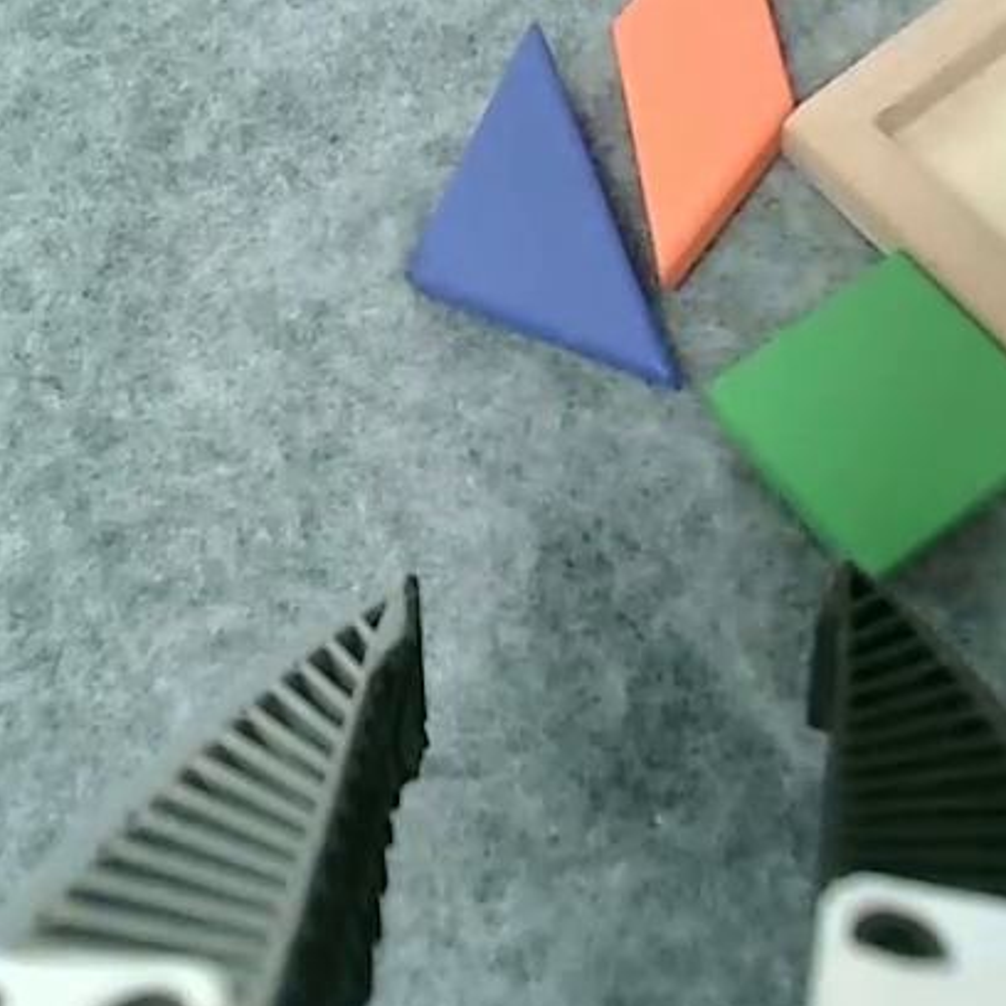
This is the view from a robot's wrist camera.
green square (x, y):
(888, 413)
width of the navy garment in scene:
not visible
